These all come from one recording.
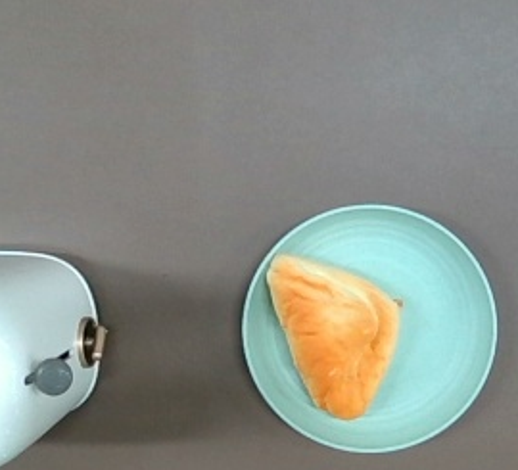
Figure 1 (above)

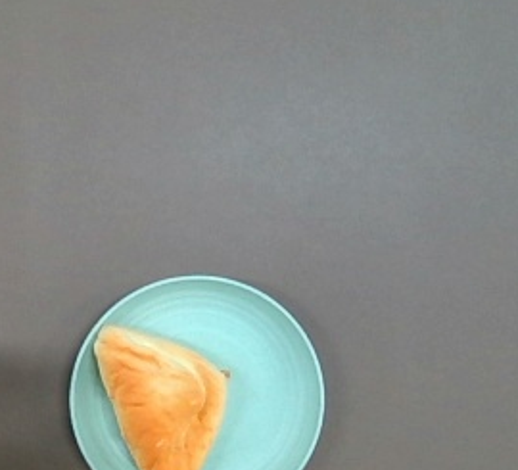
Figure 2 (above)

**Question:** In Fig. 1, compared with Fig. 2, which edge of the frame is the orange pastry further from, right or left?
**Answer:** Left

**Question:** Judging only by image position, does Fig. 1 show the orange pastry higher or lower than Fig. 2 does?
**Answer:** Higher

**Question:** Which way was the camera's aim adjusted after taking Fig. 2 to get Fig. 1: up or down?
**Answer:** Down

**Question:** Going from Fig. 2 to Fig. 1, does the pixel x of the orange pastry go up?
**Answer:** Yes

